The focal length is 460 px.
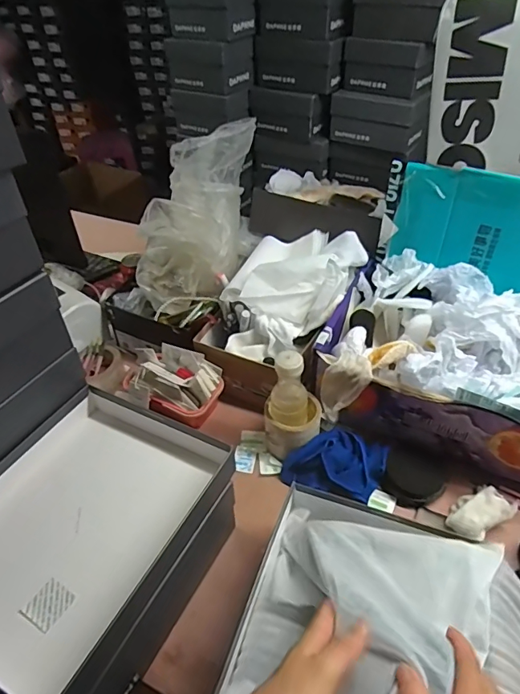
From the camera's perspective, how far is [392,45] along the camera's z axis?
0.876 meters

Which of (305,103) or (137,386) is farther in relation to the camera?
(305,103)

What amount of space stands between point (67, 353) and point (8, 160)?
248 mm

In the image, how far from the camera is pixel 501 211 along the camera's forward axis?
72.6 cm

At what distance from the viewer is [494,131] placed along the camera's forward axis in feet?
2.215

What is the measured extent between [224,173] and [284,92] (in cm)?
28.2

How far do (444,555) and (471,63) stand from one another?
25.45 inches

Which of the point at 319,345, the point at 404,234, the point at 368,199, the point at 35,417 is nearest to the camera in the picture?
the point at 35,417

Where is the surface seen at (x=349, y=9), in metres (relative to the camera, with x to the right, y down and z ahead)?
(0.176, -0.663, 0.896)

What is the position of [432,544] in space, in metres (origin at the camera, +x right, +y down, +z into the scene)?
(0.188, 0.215, 0.497)

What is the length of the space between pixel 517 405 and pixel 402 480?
27.9 centimetres

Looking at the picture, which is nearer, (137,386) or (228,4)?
(137,386)

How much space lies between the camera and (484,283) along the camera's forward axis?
28.89 inches

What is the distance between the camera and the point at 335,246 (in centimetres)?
84.9

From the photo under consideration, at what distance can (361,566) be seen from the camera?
1.540 ft

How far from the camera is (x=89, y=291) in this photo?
41.49 inches

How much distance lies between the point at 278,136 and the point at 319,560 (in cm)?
92.8

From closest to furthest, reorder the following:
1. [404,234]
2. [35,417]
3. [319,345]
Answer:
[35,417] < [319,345] < [404,234]

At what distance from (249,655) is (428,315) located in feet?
1.764

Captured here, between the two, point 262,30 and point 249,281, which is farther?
point 262,30

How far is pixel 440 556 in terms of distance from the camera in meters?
0.482

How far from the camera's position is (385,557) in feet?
1.650

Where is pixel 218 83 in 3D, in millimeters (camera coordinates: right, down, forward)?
(-88, -561, 974)
